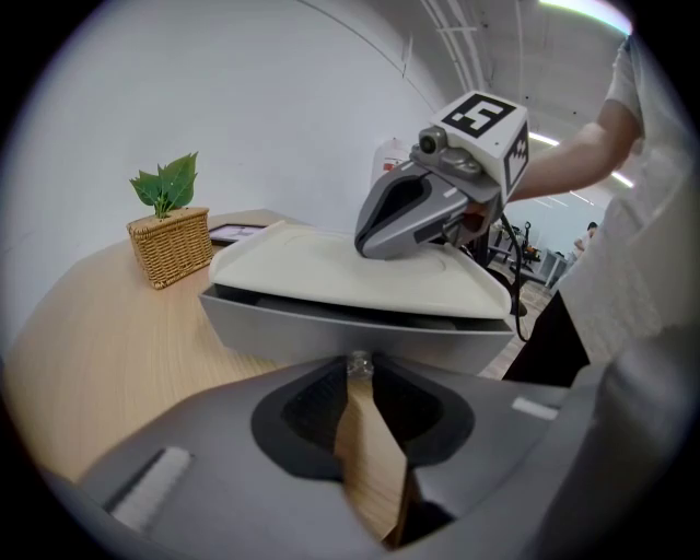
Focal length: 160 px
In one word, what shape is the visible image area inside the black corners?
Round
Okay, how far behind the drawer near (327, 333) does the spot at pixel (395, 193) sit? Use cm. Spell it out.
Four centimetres
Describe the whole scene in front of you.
Your gripper is at a small clear knob on the front of a grey drawer unit with a white top, which sits on a light wood surface. Another grey gripper, with black-and-white square markers on it, is held by a person on the right and touches the top of the unit. A green leafy plant in a woven basket stands to the left, near a plain pale wall.
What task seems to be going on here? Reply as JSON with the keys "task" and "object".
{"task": "opening or closing a drawer by its knob while another gripper rests on top of the unit", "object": "small grey drawer unit with a white top"}
What distance separates the spot at pixel (312, 266) from the camera? Use cm. Spell it out.
Thirteen centimetres
